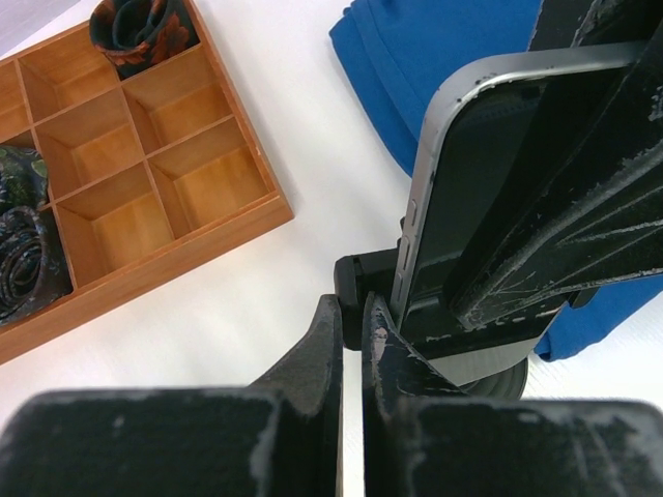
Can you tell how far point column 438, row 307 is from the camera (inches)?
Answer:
5.2
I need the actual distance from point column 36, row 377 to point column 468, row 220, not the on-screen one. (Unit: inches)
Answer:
16.5
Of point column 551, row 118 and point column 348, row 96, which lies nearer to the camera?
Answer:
point column 551, row 118
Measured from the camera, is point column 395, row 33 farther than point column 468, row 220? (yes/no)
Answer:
yes
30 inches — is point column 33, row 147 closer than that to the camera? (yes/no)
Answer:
yes
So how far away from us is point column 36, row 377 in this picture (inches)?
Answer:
15.5
